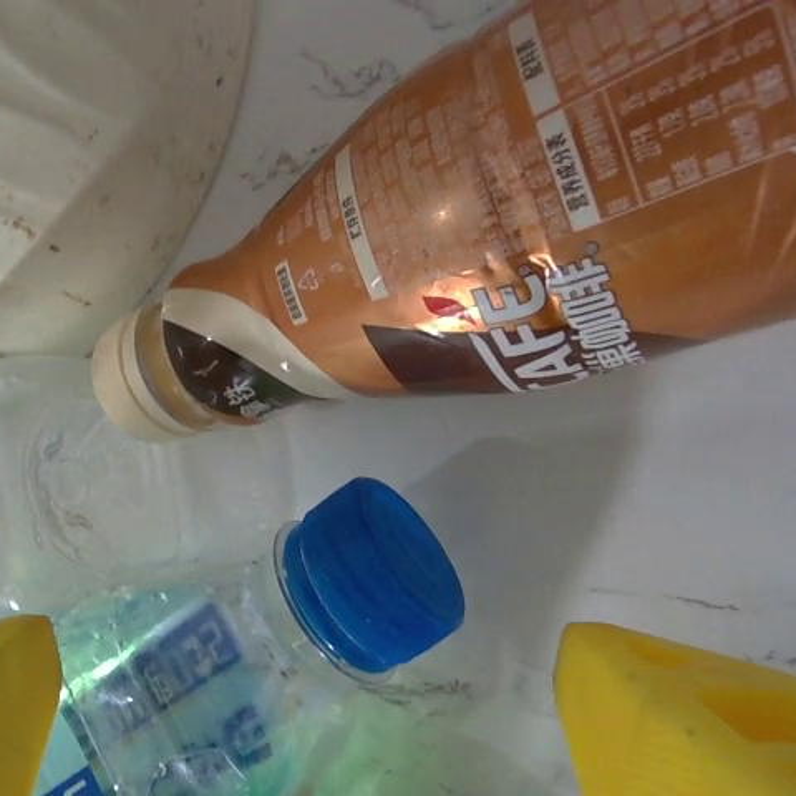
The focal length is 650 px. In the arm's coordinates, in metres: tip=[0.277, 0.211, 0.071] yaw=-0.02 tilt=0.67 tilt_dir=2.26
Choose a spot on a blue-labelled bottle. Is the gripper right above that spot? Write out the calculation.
Blue-labelled bottle: pixel (211, 684)
Going straight down, the gripper lands at: (354, 627)
Error right in the picture ≈ -0.031 m
Error up in the picture ≈ -0.016 m
Picture right, in the arm's axes = (cos(yaw), sin(yaw)) = (cos(-0.02), sin(-0.02)) = (1.000, -0.020)
Picture up, in the arm's axes = (-sin(yaw), cos(yaw)) = (0.020, 1.000)
Move = error right × picture right + error up × picture up = -0.031 × (1.000, -0.020) + (-0.016) × (0.020, 1.000) = (-0.031, -0.015) m
New position = tip + move = (0.277, 0.211) + (-0.031, -0.015) = (0.246, 0.196) m
Length of the move = √((-0.031)² + (-0.015)²) = 0.034 m
Lined up (within 0.02 m)? 0.034 ≥ 0.02, so no
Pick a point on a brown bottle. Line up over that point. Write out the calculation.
Brown bottle: pixel (594, 191)
Going straight down, the gripper lands at: (354, 627)
Error right in the picture ≈ 0.039 m
Error up in the picture ≈ 0.061 m
Picture right, in the arm's axes = (cos(yaw), sin(yaw)) = (cos(-0.02), sin(-0.02)) = (1.000, -0.020)
Picture up, in the arm's axes = (-sin(yaw), cos(yaw)) = (0.020, 1.000)
Move = error right × picture right + error up × picture up = 0.039 × (1.000, -0.020) + 0.061 × (0.020, 1.000) = (0.040, 0.060) m
New position = tip + move = (0.277, 0.211) + (0.040, 0.060) = (0.317, 0.271) m
Length of the move = √(0.040² + 0.060²) = 0.072 m
Already lined up (within 0.02 m)? 0.072 ≥ 0.02, so no
